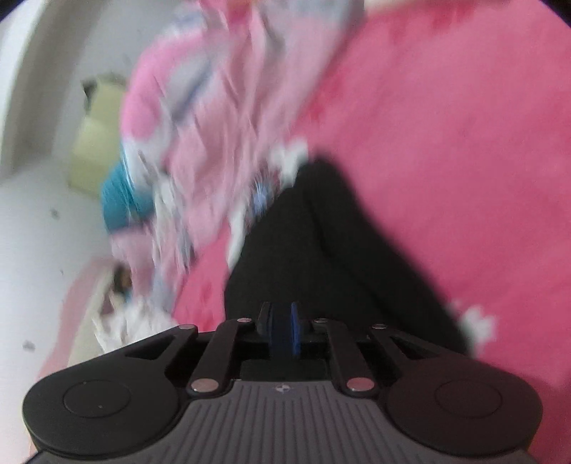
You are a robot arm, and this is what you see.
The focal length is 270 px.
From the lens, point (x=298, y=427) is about 4.7 centimeters away.
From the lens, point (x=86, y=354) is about 104.8 centimeters away.
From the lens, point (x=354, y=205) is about 19.2 centimeters away.
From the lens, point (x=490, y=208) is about 10.1 centimeters away.
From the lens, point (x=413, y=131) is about 16.8 centimeters away.
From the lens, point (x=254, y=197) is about 44.0 centimeters away.
